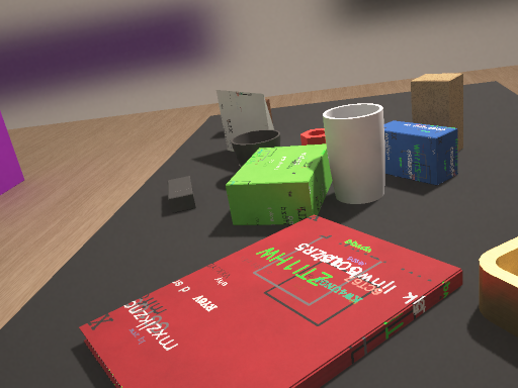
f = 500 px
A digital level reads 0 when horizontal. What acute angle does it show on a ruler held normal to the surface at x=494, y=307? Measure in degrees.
0
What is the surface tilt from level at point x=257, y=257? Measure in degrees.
0
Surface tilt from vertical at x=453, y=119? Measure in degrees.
0
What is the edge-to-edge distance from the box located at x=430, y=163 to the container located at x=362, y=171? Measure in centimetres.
2.7
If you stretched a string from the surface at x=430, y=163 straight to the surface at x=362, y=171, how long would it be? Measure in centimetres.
7.3
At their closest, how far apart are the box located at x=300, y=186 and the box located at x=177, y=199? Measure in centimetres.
5.6
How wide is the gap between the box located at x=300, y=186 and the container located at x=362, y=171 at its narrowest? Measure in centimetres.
0.6
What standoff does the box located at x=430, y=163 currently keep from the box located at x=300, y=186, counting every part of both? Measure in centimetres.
4.8
